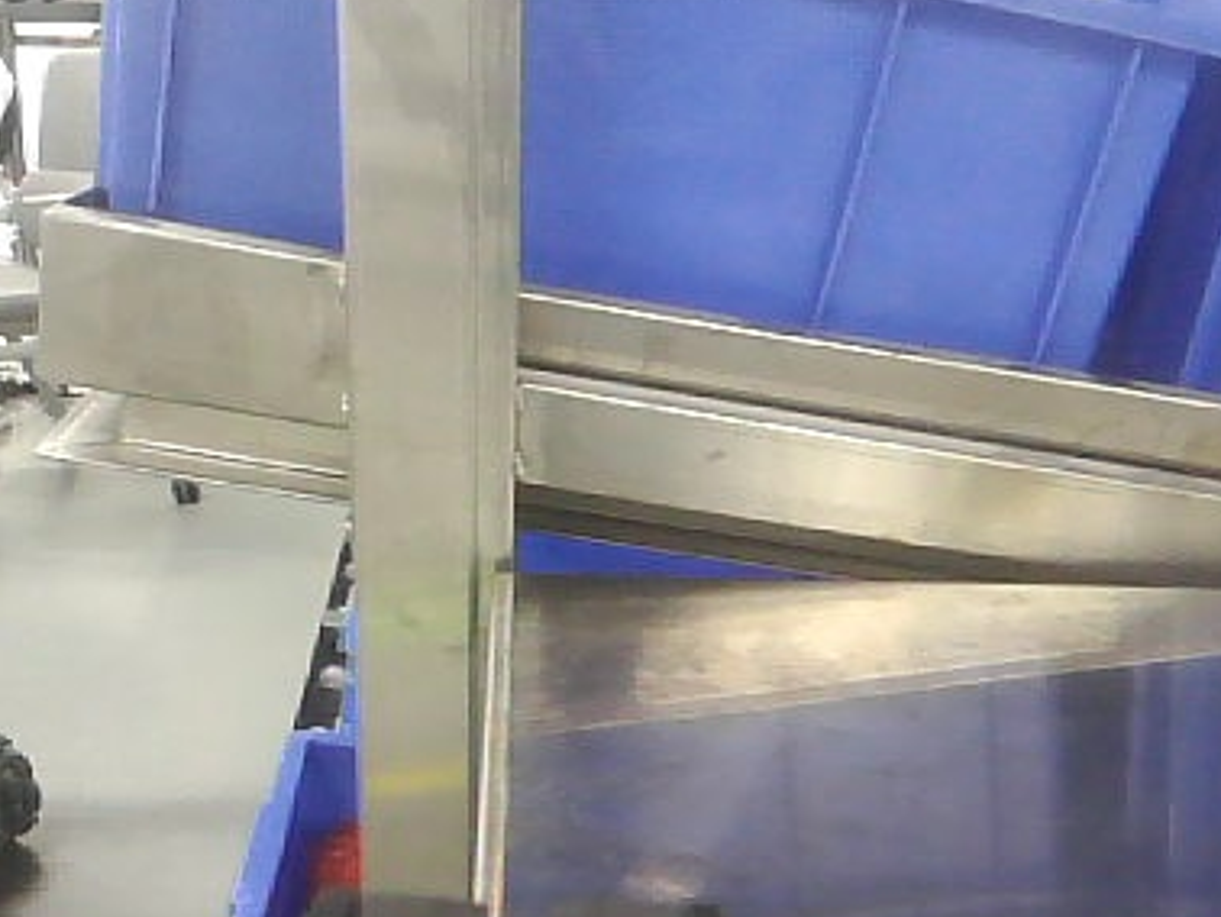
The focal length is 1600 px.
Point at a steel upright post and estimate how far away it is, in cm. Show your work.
Position in the image: (424, 411)
Edges: (350, 418), (515, 418)
Apparent size = 515 - 350 = 165 px
True size ~ 6.3 cm
Depth = focal length * true size / apparent size = 1600 * 6.3 / 165 = 61.1 cm
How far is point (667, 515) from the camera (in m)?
0.640
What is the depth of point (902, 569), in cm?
65.0
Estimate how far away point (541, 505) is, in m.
0.646
